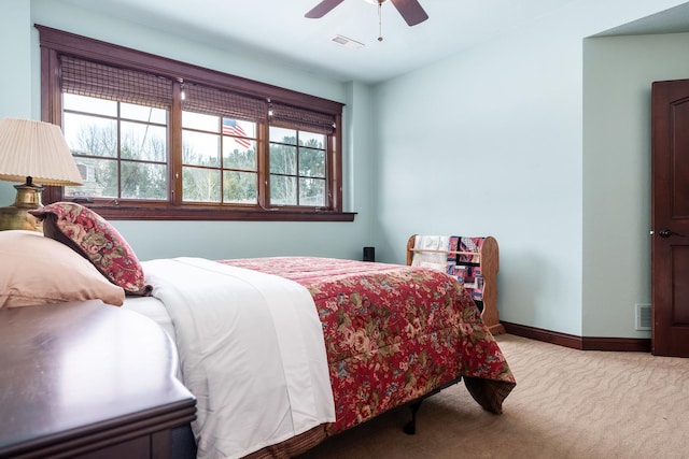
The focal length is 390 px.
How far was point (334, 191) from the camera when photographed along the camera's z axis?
15.1ft

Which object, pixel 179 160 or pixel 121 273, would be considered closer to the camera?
pixel 121 273

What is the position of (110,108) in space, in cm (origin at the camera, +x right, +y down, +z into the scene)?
(-192, -100, 320)

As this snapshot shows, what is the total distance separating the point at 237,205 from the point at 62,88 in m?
1.62

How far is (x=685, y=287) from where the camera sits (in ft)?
9.24

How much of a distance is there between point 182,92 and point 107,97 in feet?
1.97

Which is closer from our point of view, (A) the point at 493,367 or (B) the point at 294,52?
(A) the point at 493,367

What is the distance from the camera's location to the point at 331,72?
14.1 feet

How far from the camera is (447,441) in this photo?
65.3 inches

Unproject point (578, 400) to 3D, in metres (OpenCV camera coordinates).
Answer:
(1.23, 0.90, 2.06)

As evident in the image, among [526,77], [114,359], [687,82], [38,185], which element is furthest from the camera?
[526,77]

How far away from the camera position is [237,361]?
1.13 meters

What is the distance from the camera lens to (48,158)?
2.20 meters

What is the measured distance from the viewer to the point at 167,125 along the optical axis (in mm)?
3459

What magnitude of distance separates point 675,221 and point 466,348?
2.14m

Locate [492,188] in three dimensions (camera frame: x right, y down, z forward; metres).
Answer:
(1.36, -0.38, 3.58)

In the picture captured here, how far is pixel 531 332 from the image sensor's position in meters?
3.30

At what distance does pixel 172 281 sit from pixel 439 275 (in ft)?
3.94

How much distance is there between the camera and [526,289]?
11.0ft

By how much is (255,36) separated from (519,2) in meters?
2.17

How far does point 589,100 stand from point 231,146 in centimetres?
312

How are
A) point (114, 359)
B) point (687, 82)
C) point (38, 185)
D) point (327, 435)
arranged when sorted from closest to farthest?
point (114, 359) < point (327, 435) < point (38, 185) < point (687, 82)

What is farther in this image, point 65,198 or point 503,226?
point 503,226
